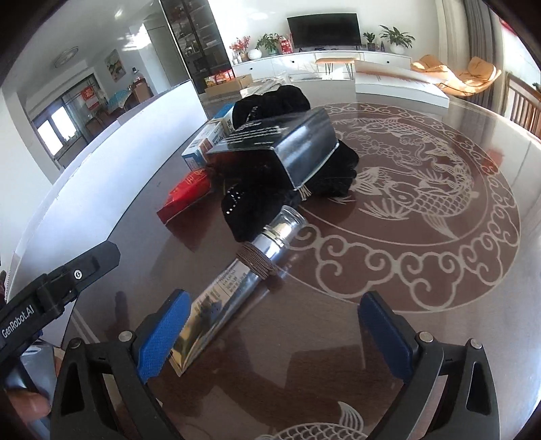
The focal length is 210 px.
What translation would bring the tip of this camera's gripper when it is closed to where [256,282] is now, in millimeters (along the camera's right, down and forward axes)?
(-12, -5, -2)

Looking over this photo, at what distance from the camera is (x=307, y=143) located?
12.1 cm

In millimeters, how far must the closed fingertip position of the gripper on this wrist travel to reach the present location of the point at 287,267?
21

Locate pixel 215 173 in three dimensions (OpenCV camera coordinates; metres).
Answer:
(-0.061, -0.061, 0.203)

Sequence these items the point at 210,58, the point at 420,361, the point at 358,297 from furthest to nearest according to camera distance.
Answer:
the point at 210,58
the point at 358,297
the point at 420,361

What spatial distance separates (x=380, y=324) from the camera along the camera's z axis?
0.274 ft

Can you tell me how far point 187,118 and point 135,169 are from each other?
0.146m

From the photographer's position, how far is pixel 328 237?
150 millimetres

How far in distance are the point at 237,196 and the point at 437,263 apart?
0.156 metres

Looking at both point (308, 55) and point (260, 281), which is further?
point (308, 55)

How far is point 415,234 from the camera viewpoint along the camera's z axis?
0.435ft

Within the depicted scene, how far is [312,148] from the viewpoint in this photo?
12.4cm

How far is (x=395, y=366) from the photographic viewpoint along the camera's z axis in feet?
0.204

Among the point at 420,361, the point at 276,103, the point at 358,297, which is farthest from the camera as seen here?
the point at 276,103

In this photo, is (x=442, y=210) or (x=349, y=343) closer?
(x=349, y=343)

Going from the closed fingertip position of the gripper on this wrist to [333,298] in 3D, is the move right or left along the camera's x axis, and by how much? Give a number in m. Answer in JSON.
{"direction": "right", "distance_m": 0.036}

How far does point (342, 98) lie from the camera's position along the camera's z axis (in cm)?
31.4

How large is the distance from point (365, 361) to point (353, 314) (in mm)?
31

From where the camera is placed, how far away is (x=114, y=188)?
8.77 inches

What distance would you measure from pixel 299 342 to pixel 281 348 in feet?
0.037

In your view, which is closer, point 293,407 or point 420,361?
point 420,361

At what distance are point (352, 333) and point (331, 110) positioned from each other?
312 millimetres

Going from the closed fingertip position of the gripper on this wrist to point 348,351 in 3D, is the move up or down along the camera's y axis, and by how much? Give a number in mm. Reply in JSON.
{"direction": "down", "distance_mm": 32}

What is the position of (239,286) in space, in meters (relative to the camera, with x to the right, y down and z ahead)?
(-0.021, 0.033, 0.122)

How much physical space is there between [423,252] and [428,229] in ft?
0.076

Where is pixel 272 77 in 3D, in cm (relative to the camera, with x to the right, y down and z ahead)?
(-3.2, -214.4, 229.9)

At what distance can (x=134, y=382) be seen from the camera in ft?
0.133
